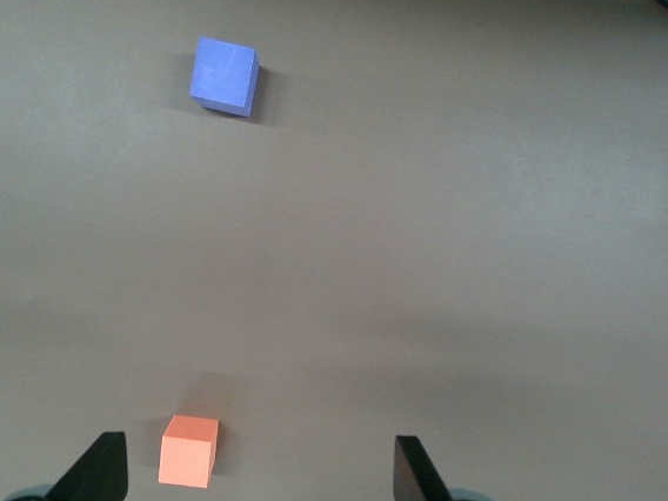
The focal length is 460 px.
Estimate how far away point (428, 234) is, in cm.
56.6
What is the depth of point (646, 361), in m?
0.60
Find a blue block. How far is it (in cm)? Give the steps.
Position in the image: (225, 73)
Endpoints: (217, 109), (231, 44)
Span in the image = √((231 − 217)² + (109 − 44)²) = 66 px
Physical span ≈ 6.7 cm
Depth = focal length × physical span / span in the image = 460 × 6.7 / 66 = 46.7 cm
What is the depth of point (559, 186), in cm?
55.8
